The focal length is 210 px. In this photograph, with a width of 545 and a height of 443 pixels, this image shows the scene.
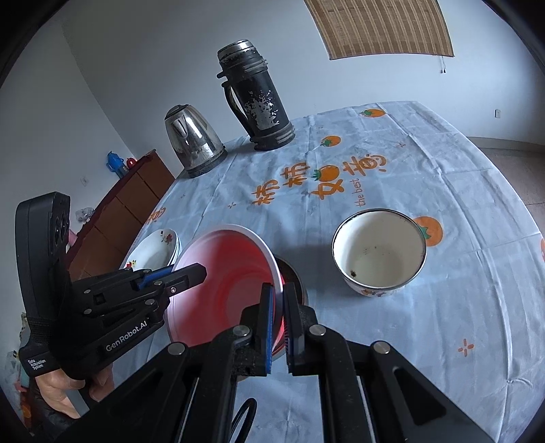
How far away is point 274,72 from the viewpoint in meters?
1.346

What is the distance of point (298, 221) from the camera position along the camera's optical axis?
1.111ft

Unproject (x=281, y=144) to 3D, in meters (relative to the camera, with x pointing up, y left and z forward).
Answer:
(0.252, -0.018, 0.552)

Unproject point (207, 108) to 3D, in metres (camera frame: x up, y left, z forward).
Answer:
(1.217, 0.654, 1.687)

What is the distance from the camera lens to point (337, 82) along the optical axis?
132.6 cm

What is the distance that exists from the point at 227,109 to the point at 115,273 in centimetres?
197.3

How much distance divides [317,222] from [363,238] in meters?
0.087

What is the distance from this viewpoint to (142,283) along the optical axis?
0.151 m

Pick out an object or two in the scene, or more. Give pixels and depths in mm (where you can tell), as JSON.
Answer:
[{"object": "steel kettle", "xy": [192, 139], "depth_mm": 581}, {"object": "white enamel bowl", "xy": [380, 252], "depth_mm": 247}, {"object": "black thermos", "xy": [255, 99], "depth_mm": 456}, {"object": "metal bowl", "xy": [294, 276]}, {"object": "wooden cabinet", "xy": [129, 201], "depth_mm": 1805}]

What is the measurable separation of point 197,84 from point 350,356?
84.82 inches

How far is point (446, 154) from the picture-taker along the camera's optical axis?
0.304 meters

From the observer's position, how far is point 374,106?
1.853ft

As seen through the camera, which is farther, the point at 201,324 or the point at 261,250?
the point at 201,324

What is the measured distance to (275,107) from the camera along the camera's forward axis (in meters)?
0.486

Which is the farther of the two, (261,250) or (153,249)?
(153,249)

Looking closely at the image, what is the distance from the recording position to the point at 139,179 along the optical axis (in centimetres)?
192.4

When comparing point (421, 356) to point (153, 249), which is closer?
point (421, 356)

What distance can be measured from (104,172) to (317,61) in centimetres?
256.6
